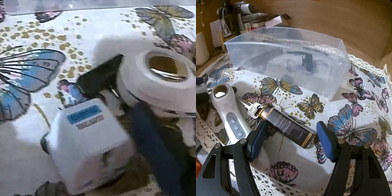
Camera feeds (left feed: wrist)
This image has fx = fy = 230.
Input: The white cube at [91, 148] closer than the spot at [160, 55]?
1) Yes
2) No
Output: 1) Yes
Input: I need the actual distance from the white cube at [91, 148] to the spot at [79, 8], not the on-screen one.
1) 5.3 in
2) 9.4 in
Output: 1) 5.3 in
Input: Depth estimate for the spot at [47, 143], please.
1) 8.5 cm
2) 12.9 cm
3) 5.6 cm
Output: 2) 12.9 cm
